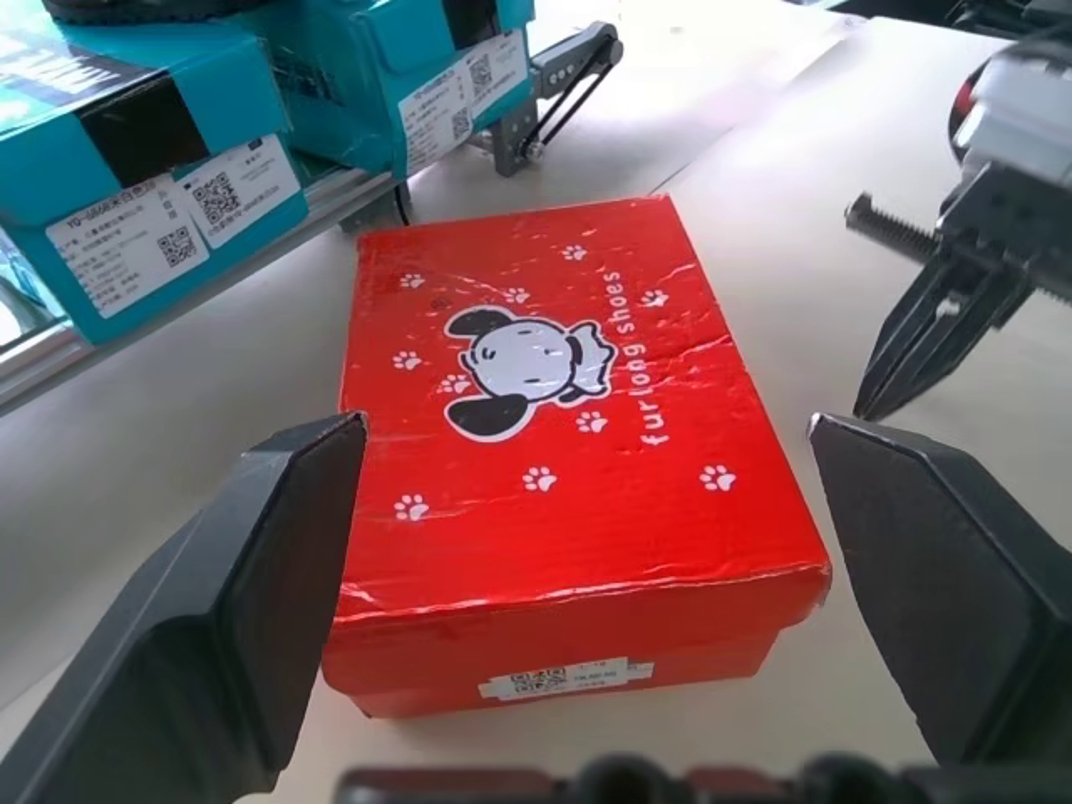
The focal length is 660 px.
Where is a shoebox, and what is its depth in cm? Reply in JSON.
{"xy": [582, 520], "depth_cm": 20.7}
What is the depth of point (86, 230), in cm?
26.8
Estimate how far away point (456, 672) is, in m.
0.22
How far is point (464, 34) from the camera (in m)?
0.35
